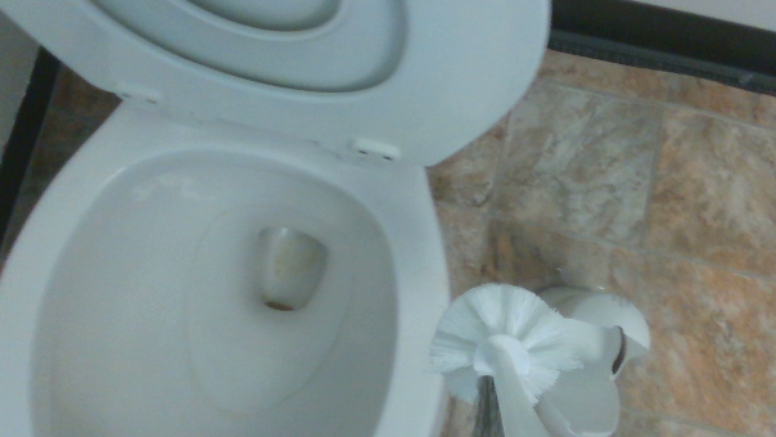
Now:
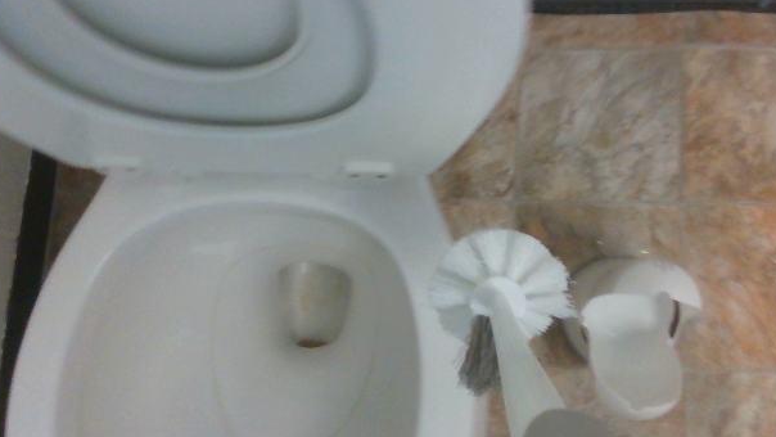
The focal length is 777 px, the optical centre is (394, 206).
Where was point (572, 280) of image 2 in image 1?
hidden
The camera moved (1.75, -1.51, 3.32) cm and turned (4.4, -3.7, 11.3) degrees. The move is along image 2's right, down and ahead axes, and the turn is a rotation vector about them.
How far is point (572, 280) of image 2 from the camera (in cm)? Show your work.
Match in image 1: hidden, so can't triangulate
Estimated depth: about 94.4 cm
